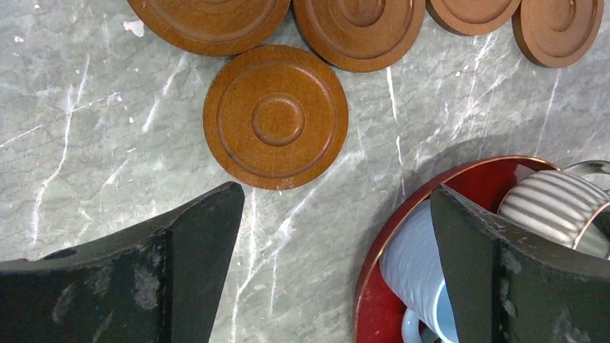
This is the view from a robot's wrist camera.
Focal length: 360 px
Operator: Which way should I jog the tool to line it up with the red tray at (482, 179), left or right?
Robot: Right
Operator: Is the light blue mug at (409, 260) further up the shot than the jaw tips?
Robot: No
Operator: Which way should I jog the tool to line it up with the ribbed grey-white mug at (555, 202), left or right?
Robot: Right
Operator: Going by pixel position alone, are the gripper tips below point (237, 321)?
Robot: No
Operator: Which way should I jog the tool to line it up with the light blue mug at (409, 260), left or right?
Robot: Right
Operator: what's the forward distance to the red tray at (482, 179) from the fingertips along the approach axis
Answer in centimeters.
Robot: 11.8 centimeters
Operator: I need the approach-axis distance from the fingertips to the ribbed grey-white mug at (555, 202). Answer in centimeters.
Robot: 7.0 centimeters
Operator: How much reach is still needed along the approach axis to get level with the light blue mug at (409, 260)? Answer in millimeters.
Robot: 30 millimeters
